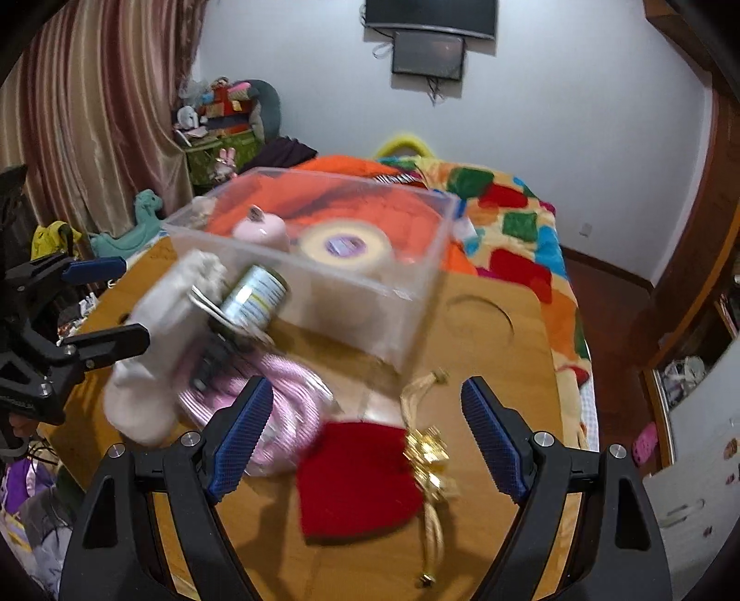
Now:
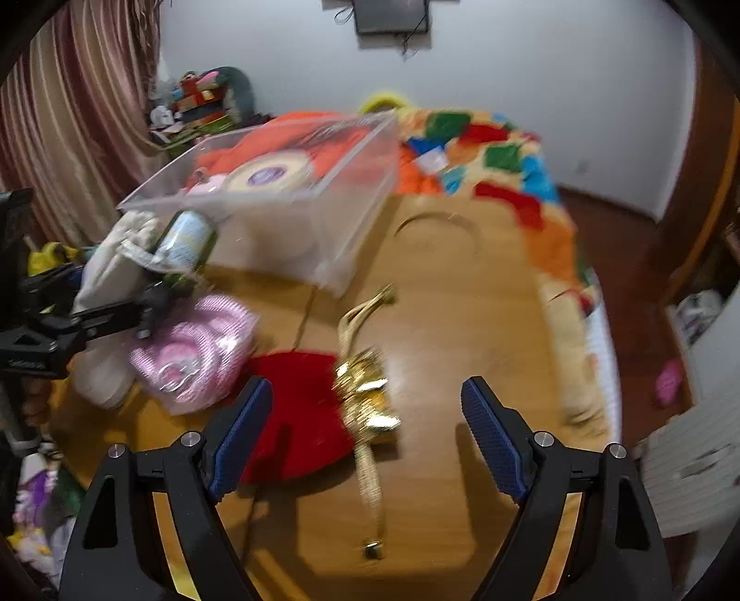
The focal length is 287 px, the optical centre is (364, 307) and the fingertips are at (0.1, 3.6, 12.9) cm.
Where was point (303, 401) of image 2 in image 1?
[379, 468]
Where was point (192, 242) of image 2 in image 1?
[266, 303]
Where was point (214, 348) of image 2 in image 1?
[291, 414]
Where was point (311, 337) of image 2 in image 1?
[375, 407]
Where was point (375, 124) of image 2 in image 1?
[440, 206]
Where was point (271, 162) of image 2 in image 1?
[344, 229]
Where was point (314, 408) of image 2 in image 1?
[387, 473]
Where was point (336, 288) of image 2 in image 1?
[398, 365]
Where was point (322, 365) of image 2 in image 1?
[395, 437]
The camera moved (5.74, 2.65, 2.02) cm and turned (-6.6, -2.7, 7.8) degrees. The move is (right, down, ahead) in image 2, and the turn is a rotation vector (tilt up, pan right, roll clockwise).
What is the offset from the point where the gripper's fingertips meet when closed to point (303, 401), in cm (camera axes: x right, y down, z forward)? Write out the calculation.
Match in image 1: (379, 468)
Lens distortion: too large to triangulate
Depth by eye ≈ 13.1 cm
Right of the camera ≈ -3.0 cm
Down from the camera ≈ 4.6 cm
Offset = (right, down, depth) - fingertips = (-3.0, 4.6, 13.1) - (0.1, 3.6, 12.9) = (-3.1, 1.0, 0.2) cm
Is that point where the fingertips would close? maybe
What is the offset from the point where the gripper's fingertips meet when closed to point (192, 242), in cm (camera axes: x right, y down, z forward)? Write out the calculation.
Match in image 1: (266, 303)
Lens distortion: too large to triangulate
Depth by eye ≈ 16.2 cm
Right of the camera ≈ -11.4 cm
Down from the camera ≈ -4.3 cm
Offset = (right, down, depth) - fingertips = (-11.4, -4.3, 16.2) - (0.1, 3.6, 12.9) = (-11.5, -7.9, 3.3) cm
Is that point where the fingertips would close? no
